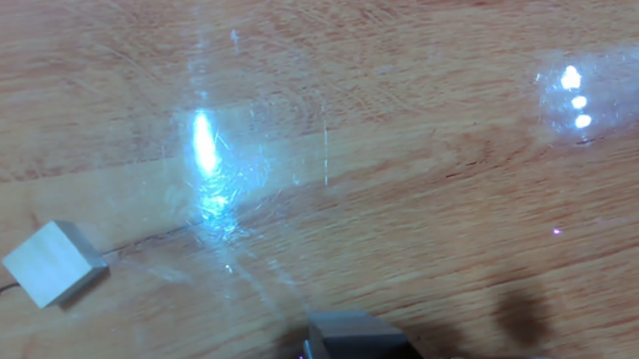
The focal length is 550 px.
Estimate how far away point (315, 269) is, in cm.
29.2
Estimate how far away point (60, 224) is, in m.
0.266
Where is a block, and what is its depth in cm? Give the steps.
Pixel: (55, 263)
Opposite edges: (33, 236), (77, 290)
Size in the image = sqrt((77 - 33)^2 + (290 - 236)^2) = 70 px
Physical size ≈ 3.2 cm
Depth = focal length * physical size / size in the image = 550 * 3.2 / 70 = 25.1 cm
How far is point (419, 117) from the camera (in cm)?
29.7
